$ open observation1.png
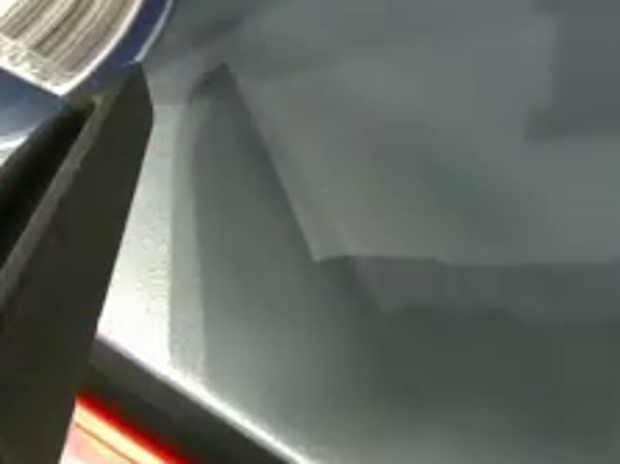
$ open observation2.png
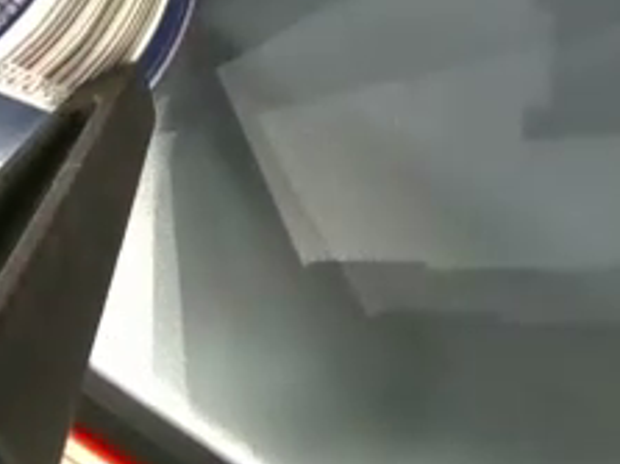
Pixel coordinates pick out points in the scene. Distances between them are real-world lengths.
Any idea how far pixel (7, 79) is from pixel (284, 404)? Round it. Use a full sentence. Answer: The 3D distance between pixel (7, 79) and pixel (284, 404) comes to 0.06 m.
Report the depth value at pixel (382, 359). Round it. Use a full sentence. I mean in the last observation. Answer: Along the camera's viewing axis, pixel (382, 359) is 0.14 m out.
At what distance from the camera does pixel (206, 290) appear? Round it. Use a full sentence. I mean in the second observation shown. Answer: The distance between the camera and pixel (206, 290) comes out to 0.14 m.
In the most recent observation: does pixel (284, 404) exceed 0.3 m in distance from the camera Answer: no
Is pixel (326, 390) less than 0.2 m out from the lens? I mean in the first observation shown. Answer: yes
